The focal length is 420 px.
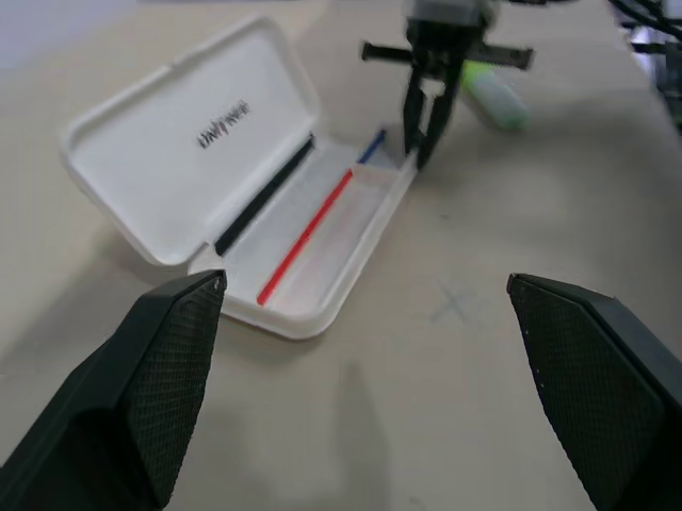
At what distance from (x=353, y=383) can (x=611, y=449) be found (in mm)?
139

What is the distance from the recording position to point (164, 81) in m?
0.226

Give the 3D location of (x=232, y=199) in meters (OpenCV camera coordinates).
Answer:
(-0.069, -0.037, 0.269)

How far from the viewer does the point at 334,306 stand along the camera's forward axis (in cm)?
22.2

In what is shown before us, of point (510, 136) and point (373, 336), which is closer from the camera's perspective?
point (373, 336)

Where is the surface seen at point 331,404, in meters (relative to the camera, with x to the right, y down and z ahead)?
(-0.004, 0.067, 0.191)

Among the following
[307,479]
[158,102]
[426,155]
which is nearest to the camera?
[307,479]

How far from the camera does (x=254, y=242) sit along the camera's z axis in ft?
0.879

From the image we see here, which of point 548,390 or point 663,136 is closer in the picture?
point 548,390

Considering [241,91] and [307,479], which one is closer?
[307,479]

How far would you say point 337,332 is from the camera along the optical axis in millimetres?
215

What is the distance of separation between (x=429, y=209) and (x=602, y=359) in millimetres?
212

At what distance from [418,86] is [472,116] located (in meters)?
0.078

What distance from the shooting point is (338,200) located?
292 mm

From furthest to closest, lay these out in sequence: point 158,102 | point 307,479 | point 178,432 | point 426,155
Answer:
point 426,155
point 158,102
point 307,479
point 178,432

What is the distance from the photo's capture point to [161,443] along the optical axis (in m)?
0.067

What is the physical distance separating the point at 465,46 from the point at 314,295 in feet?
0.636

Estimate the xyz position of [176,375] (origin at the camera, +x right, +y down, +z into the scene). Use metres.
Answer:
(-0.029, 0.021, 0.073)

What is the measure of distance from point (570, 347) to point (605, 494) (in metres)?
0.024

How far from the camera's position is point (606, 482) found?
6.6 centimetres

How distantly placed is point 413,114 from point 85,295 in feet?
0.820

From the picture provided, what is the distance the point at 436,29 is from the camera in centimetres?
27.2

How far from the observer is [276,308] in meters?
0.230
